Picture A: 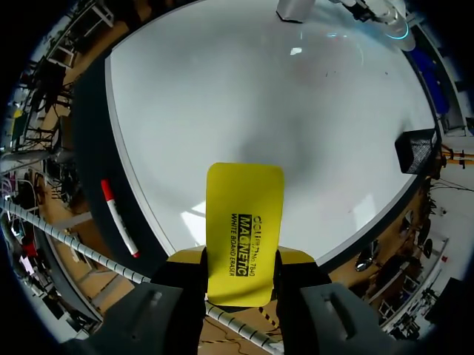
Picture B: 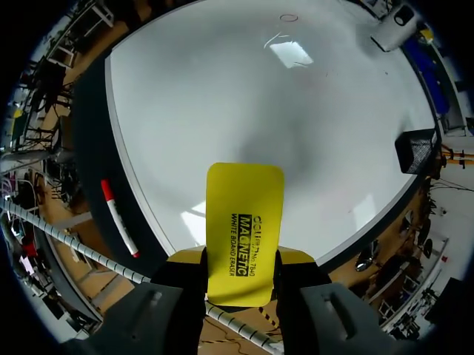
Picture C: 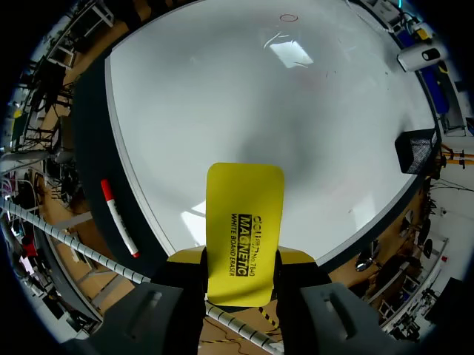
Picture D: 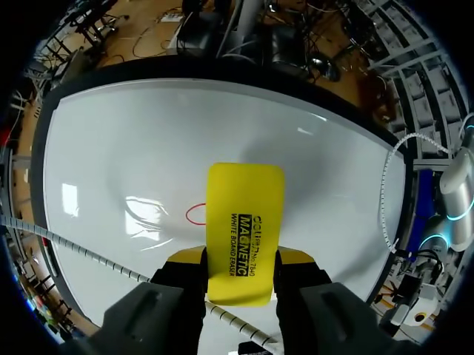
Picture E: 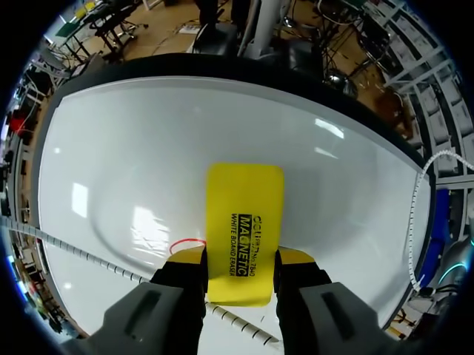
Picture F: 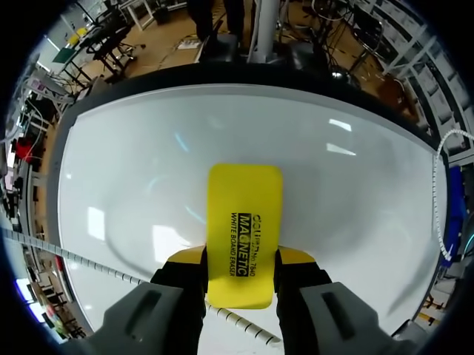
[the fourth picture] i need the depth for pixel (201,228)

176 millimetres

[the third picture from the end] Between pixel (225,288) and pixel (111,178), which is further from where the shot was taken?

Pixel (111,178)

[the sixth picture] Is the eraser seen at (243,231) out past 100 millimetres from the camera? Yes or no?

No

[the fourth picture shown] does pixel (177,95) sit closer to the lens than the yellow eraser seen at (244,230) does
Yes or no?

No

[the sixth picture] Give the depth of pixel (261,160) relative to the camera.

130 millimetres

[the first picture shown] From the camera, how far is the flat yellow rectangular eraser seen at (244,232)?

87 millimetres

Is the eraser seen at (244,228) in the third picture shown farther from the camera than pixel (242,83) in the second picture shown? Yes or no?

No

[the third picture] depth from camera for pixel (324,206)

197 millimetres

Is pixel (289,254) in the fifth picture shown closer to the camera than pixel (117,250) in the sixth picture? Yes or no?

Yes

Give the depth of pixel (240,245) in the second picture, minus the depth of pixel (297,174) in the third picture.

-105 millimetres

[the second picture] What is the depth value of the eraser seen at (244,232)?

87 millimetres

